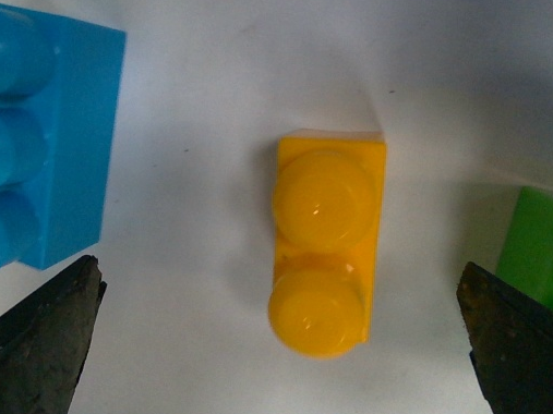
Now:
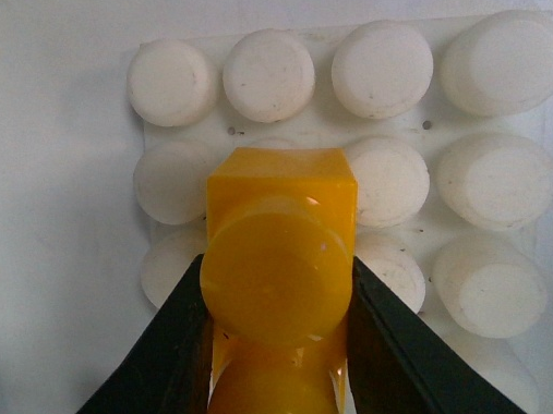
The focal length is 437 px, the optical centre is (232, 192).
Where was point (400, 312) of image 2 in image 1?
on the gripper
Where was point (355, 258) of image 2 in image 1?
on the gripper
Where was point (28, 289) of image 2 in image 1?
out of view
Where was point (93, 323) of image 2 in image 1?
out of view
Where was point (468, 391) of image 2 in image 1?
on the gripper
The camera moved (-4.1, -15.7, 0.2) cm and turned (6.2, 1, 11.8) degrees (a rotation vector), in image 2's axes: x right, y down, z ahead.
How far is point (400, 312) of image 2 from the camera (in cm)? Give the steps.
Same point in image 1: it moves with the camera, so can't triangulate
Depth by eye ≈ 7.8 cm
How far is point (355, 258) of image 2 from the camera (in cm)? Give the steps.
Same point in image 1: it moves with the camera, so can't triangulate
Depth by eye ≈ 9.6 cm
